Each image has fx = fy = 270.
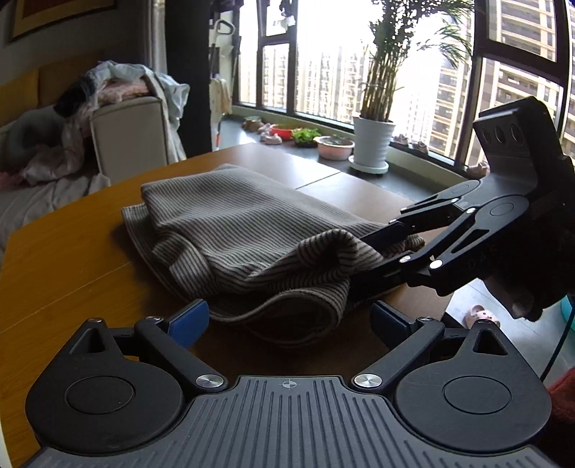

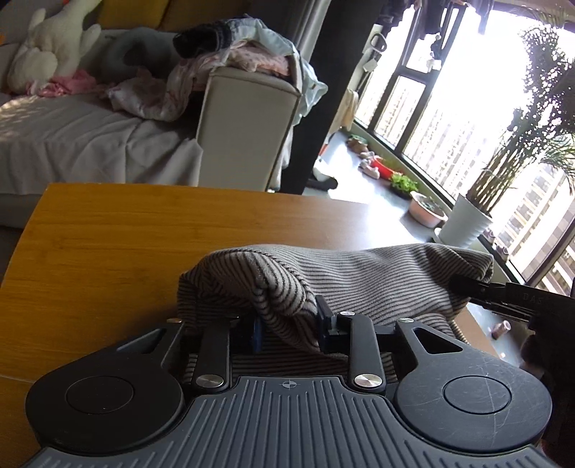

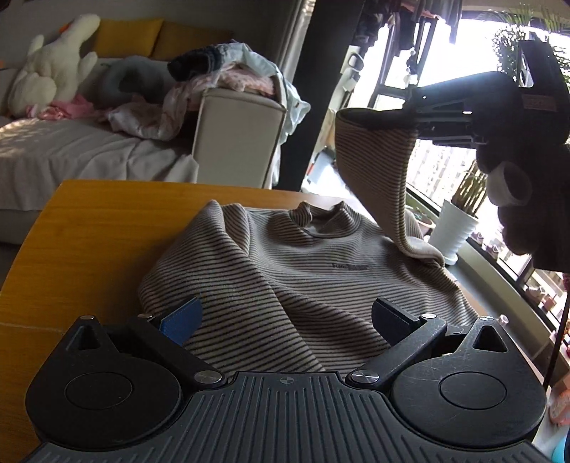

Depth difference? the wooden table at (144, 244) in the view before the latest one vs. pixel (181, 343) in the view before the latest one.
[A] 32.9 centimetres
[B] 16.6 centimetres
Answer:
B
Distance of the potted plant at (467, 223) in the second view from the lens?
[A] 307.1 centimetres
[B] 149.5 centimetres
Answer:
B
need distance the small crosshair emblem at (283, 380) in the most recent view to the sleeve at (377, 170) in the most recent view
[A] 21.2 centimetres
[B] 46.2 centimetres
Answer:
A
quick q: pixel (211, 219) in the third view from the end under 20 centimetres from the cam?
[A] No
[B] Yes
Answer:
A
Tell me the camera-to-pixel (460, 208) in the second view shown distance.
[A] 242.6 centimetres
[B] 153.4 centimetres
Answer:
B
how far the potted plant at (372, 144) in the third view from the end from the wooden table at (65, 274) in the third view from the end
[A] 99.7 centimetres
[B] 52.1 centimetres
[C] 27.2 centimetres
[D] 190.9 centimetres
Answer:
D
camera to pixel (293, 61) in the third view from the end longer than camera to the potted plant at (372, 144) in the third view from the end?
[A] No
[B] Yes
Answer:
B
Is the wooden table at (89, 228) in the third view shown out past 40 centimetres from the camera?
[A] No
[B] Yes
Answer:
A
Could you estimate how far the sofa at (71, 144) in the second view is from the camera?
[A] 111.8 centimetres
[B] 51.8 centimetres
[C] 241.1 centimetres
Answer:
B
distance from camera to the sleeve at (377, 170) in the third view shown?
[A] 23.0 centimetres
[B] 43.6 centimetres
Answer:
A
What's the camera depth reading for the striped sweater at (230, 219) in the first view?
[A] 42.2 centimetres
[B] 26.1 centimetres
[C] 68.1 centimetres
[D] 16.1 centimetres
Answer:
B
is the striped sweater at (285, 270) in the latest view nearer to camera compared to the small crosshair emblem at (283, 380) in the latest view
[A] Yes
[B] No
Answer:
B
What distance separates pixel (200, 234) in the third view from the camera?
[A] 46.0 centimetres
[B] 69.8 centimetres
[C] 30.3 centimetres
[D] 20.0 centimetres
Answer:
D
